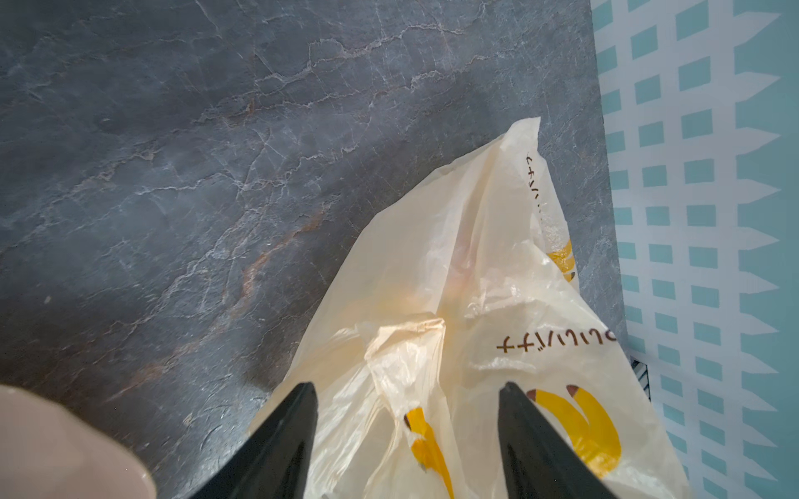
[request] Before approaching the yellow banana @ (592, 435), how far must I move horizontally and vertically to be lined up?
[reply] 99 mm to the right and 62 mm down should do it.
